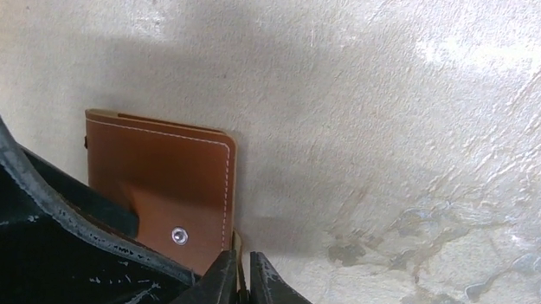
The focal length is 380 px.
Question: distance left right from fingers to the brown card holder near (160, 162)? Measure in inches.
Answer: 1.5 in to the left

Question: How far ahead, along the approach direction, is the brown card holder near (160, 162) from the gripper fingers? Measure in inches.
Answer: around 1.9 in

